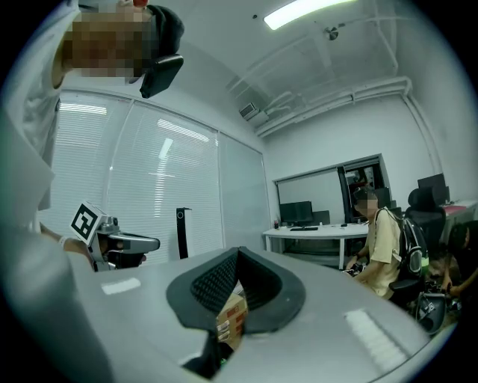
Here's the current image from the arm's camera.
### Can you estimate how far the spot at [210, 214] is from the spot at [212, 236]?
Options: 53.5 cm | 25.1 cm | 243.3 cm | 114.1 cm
25.1 cm

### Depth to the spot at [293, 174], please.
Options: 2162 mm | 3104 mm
2162 mm

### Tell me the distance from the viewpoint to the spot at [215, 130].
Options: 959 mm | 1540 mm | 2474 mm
1540 mm

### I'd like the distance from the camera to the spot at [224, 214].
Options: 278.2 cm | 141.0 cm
141.0 cm

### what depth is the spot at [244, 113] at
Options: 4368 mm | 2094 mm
2094 mm

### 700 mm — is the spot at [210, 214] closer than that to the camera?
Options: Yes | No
No

